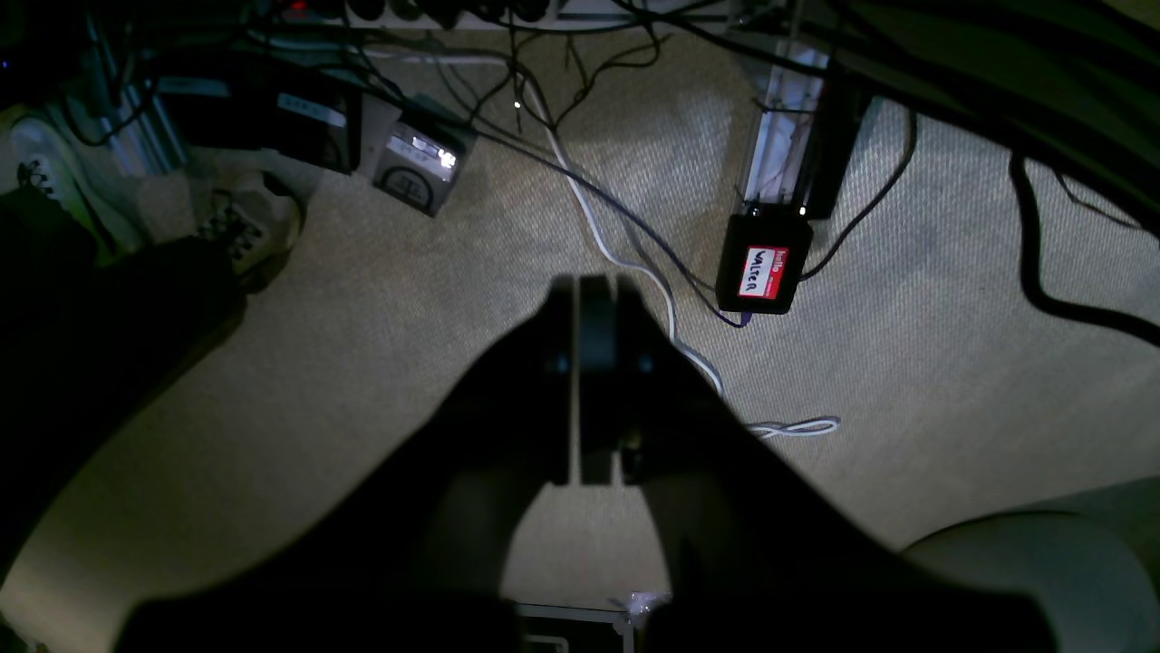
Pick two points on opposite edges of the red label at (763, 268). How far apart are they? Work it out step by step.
True size ~ 7.2 cm
Opposite edges: (756, 297), (769, 246)
Size in pixels = sqrt((769 - 756)**2 + (297 - 246)**2) = 53 px
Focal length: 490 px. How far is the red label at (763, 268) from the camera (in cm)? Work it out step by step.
Distance from the camera = focal length * true size / size in pixels = 490 * 7.2 / 53 = 66.6 cm
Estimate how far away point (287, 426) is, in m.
1.05
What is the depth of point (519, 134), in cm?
65.2
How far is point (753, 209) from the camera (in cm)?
63.2
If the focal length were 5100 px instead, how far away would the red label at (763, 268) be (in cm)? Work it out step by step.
Distance from the camera = focal length * true size / size in pixels = 5100 * 7.2 / 53 = 692.8 cm
